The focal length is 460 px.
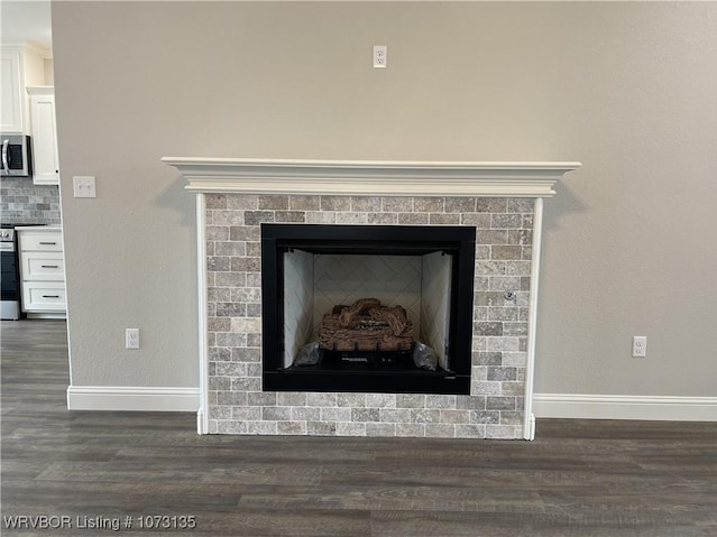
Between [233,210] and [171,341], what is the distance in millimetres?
847

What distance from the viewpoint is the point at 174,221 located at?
7.85 ft

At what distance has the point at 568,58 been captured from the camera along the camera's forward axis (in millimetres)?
2268

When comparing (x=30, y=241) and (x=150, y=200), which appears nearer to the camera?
(x=150, y=200)

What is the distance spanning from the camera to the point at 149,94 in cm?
232

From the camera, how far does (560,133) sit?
91.1 inches

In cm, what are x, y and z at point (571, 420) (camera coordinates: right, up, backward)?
(113, -81, -244)

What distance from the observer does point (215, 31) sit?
228 cm

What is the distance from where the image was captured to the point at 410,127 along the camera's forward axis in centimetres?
233

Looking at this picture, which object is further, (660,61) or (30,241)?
(30,241)

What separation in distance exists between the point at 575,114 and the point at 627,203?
0.53 meters

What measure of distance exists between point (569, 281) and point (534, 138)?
761 millimetres

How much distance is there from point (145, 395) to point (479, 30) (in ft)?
8.40

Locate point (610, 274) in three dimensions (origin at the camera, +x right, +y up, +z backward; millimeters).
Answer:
(1310, -29, -2383)

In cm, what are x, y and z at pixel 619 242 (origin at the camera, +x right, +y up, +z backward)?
(135, 13, -237)

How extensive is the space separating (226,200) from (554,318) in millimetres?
1774

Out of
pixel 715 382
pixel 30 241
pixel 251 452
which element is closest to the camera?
pixel 251 452

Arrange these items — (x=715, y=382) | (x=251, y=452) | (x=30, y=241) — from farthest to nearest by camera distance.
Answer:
(x=30, y=241) → (x=715, y=382) → (x=251, y=452)

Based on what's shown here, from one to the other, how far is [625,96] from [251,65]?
187 cm

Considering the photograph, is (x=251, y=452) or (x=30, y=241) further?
(x=30, y=241)

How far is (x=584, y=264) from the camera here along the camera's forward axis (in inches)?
93.7

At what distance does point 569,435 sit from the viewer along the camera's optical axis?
2.27m

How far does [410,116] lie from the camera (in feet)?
7.62
